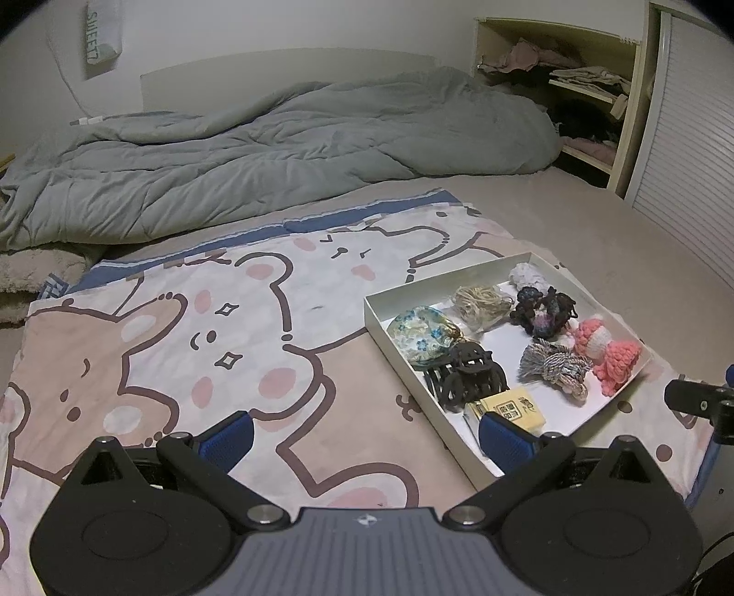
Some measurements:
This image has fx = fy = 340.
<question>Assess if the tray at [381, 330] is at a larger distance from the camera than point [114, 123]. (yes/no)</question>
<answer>No</answer>
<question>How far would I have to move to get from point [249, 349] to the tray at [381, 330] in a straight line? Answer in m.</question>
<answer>0.170</answer>
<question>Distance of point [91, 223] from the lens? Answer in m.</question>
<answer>0.514</answer>
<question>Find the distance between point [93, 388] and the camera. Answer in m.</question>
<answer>0.363</answer>
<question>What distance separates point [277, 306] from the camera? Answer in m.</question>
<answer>0.483</answer>
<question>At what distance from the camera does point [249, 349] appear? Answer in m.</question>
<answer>0.422</answer>
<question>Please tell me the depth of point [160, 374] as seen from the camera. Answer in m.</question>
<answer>0.389</answer>
